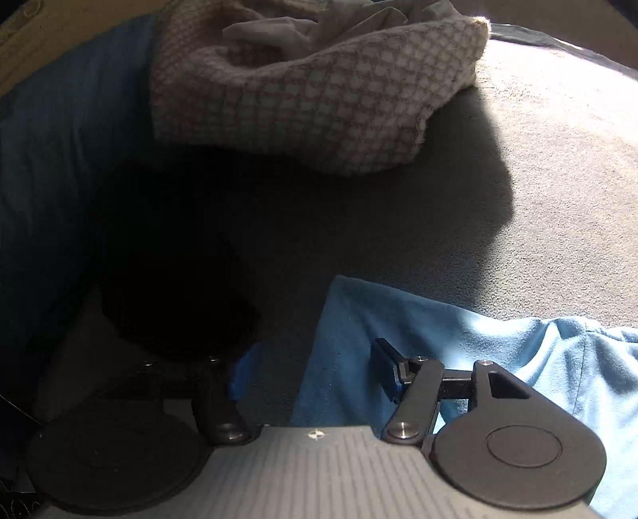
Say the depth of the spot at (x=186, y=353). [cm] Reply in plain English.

Measured from the camera, the spot at (x=186, y=353) is 18.3cm away.

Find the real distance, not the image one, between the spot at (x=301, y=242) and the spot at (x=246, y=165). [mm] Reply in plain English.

The 3D distance between the spot at (x=301, y=242) and the spot at (x=246, y=165) comes to 138mm.

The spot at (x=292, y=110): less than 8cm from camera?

no

